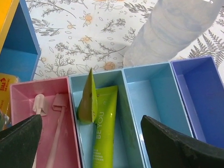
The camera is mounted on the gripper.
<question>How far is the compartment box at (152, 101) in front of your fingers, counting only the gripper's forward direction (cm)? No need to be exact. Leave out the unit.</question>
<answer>11</answer>
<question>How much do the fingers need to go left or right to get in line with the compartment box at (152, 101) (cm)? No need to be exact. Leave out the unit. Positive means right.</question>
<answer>+10</answer>
